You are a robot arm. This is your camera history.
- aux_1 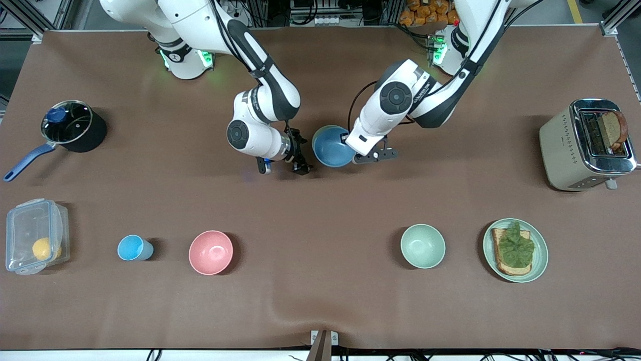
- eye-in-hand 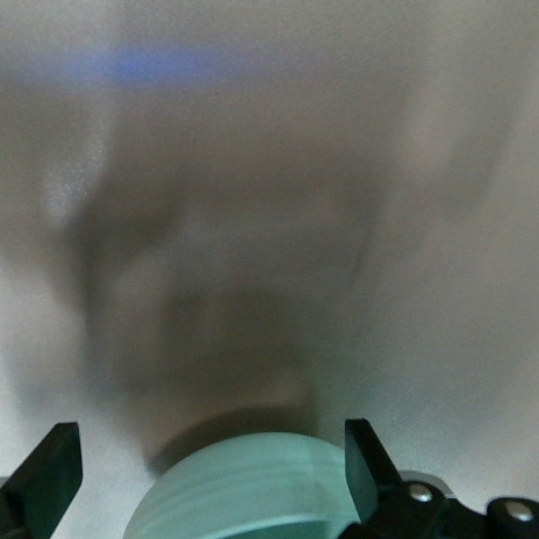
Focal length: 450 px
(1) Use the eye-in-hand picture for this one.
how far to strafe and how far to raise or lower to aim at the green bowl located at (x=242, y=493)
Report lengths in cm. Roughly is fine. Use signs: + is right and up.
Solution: [+1, -2]
